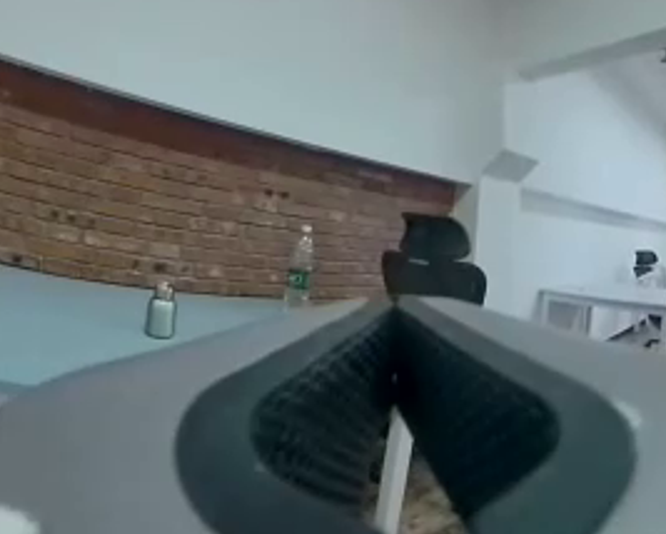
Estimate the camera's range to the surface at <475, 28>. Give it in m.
I'd estimate 1.794 meters.
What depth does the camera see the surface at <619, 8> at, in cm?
116.5 centimeters.
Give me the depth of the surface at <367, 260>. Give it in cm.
Close to 182.9 centimeters.
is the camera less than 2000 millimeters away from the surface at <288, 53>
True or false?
true
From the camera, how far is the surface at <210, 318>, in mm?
1242 millimeters, roughly.
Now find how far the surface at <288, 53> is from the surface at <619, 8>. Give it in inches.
Approximately 62.4 inches.
